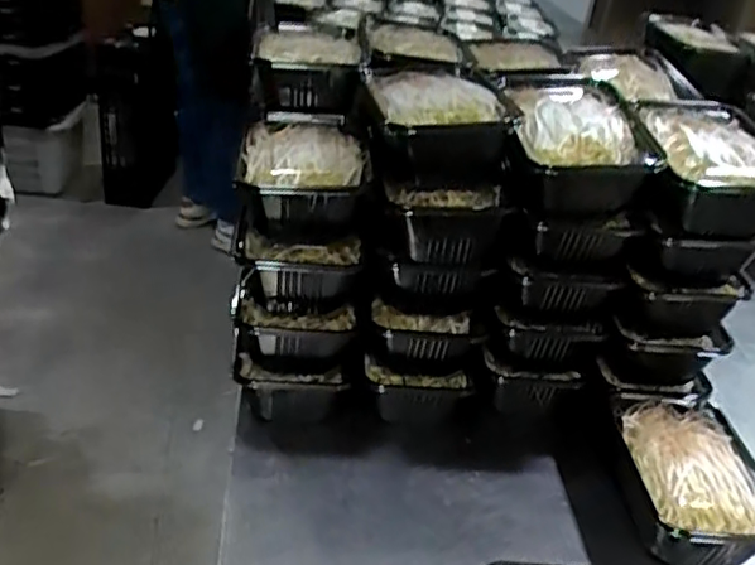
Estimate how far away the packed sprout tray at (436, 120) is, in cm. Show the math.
Endpoints: (366, 120), (511, 119)
True span: about 13.3 cm
Span in pixels = sqrt((511 - 366)^2 + (120 - 119)^2) = 145 px
Focal length: about 750 px
Distance from the camera = focal length * true span / span in pixels = 750 * 13.3 / 145 = 68.8 cm
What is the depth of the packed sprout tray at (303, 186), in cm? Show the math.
Endpoints: (236, 176), (371, 176)
True span: about 12.4 cm
Span in pixels = 371 - 236 = 135 px
Distance from the camera = focal length * true span / span in pixels = 750 * 12.4 / 135 = 68.9 cm
